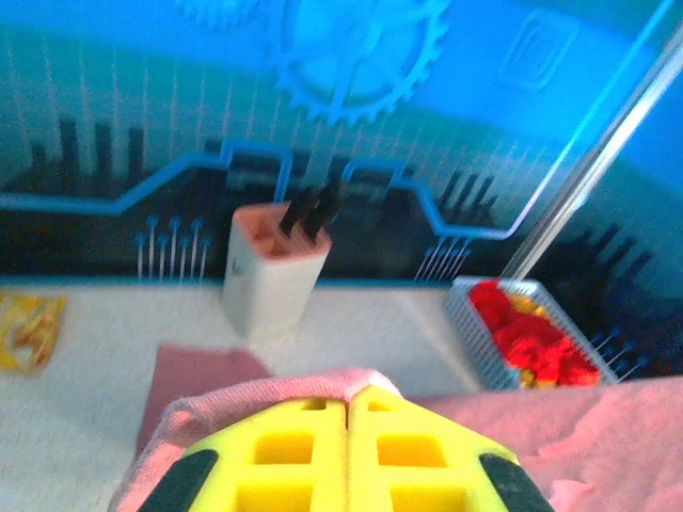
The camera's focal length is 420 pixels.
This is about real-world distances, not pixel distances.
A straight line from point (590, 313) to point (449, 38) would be 657 millimeters long.
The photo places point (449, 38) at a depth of 652 millimeters.
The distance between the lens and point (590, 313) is 910 millimeters.
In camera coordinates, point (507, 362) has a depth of 756 millimeters.
